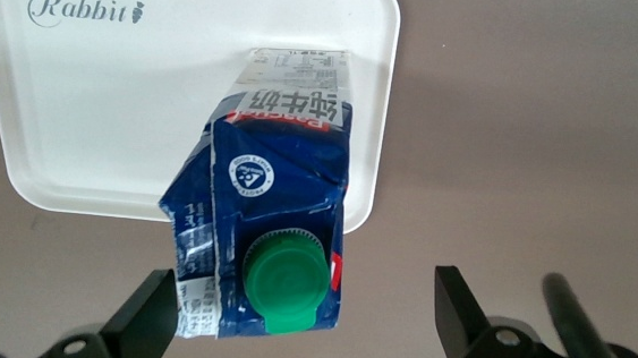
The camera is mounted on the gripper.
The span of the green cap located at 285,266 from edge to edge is 0.029 metres.
